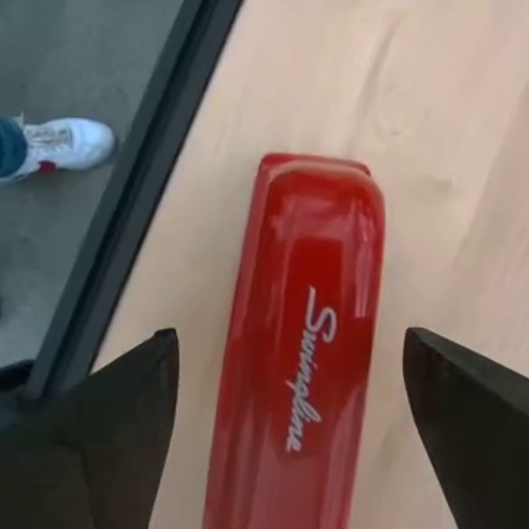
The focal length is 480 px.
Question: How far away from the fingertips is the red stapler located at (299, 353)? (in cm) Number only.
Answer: 0.5

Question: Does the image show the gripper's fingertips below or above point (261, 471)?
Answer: above

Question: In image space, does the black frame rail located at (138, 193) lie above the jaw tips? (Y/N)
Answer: Y

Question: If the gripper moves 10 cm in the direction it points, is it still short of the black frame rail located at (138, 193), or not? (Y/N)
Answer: N

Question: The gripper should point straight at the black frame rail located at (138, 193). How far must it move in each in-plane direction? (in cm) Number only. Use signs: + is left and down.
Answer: 5.0, -2.2

